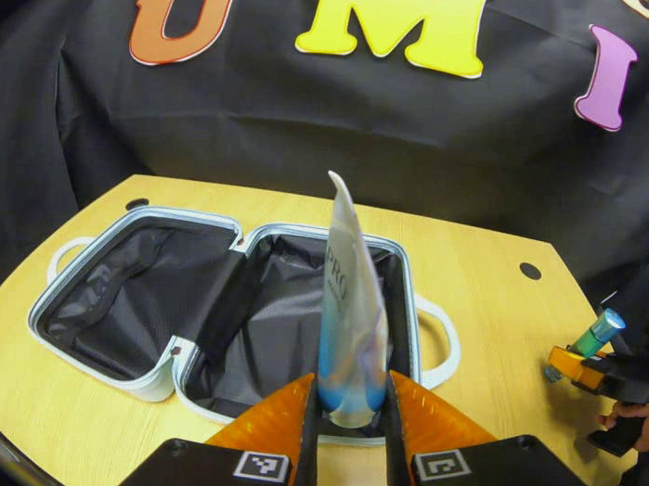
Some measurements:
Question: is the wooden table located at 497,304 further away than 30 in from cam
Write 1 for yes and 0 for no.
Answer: 0

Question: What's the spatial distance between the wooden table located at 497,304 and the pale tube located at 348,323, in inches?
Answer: 16.2

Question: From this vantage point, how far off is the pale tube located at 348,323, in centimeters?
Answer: 10.4

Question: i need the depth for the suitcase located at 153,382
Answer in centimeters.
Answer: 22.0

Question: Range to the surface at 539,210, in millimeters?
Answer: 530

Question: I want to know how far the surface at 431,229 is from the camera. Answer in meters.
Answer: 0.563

